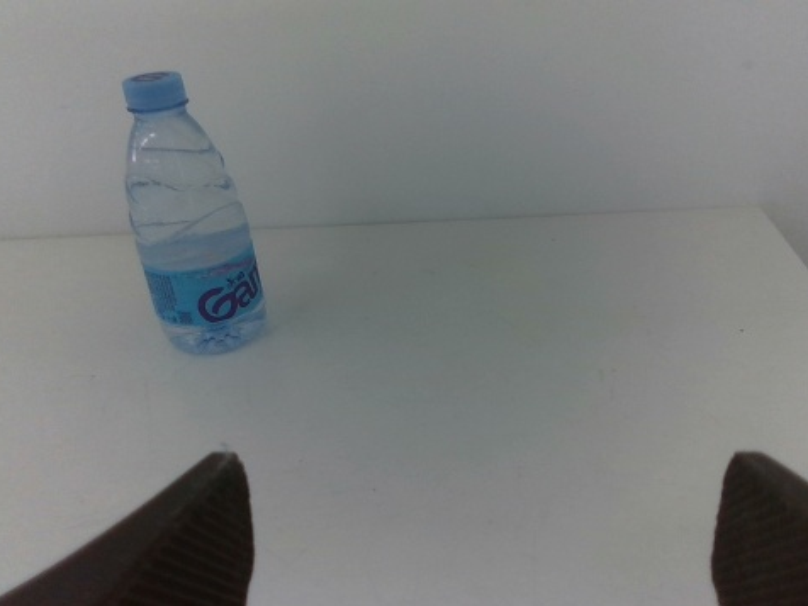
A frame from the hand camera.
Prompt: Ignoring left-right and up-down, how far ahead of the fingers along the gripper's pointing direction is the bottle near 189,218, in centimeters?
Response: Around 33.1 centimeters forward.

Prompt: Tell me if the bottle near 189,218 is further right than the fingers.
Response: No.

